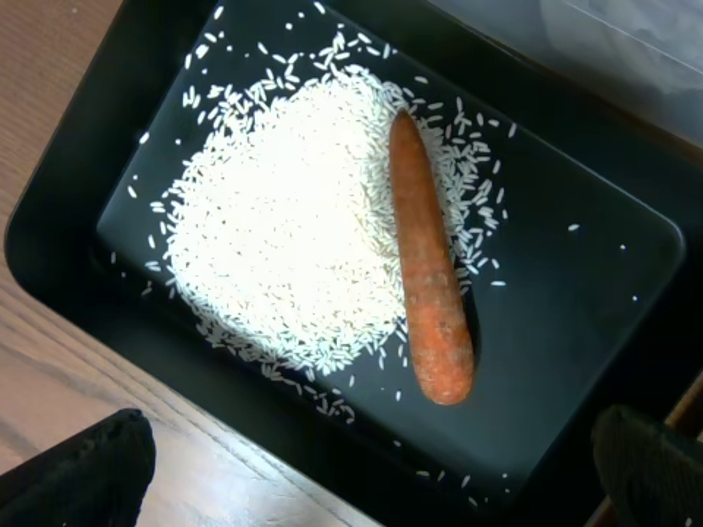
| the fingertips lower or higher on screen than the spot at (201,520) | Higher. |
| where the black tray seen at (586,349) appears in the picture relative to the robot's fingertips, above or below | Above. |
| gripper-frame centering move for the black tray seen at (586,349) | Right 102 millimeters / down 61 millimeters. |
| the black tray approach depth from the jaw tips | 112 millimeters. |
